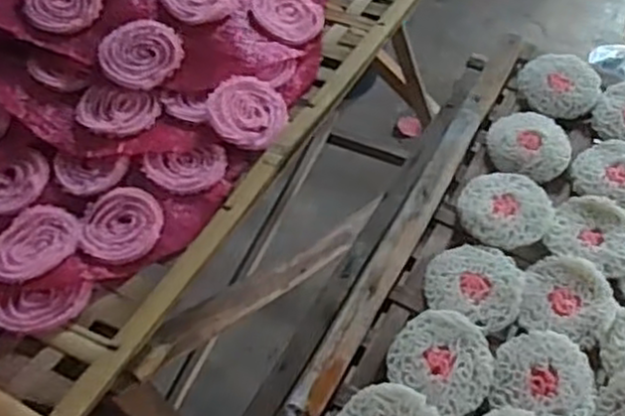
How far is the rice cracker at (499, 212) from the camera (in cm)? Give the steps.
Edge pixels: (455, 212), (554, 212)
True size ≈ 8.6 cm
Size in the image = 554 - 455 = 99 px
Focal length ≈ 730 px
Distance = focal length · true size / size in the image = 730 · 8.6 / 99 = 63.4 cm
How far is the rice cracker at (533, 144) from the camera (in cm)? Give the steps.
Edge pixels: (485, 148), (571, 148)
True size ≈ 8.0 cm
Size in the image = 571 - 485 = 86 px
Distance = focal length · true size / size in the image = 730 · 8.0 / 86 = 67.9 cm
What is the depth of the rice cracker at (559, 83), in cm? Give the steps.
Edge pixels: (515, 87), (601, 87)
True size ≈ 8.5 cm
Size in the image = 601 - 515 = 86 px
Distance = focal length · true size / size in the image = 730 · 8.5 / 86 = 72.2 cm
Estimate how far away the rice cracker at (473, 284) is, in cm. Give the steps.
Edge pixels: (428, 264), (520, 305)
True size ≈ 8.1 cm
Size in the image = √((520 - 428)² + (305 - 264)²) = 101 px
Distance = focal length · true size / size in the image = 730 · 8.1 / 101 = 58.5 cm
